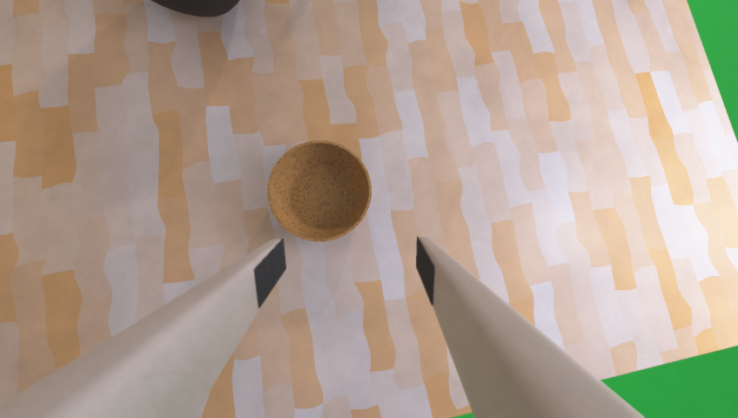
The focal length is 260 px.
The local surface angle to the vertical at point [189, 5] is 23 deg.
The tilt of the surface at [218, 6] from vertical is 31 deg.
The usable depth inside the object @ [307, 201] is 2.8cm.
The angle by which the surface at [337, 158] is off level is 63 deg.
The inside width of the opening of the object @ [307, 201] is 8.2cm.
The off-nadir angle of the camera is 9 deg.
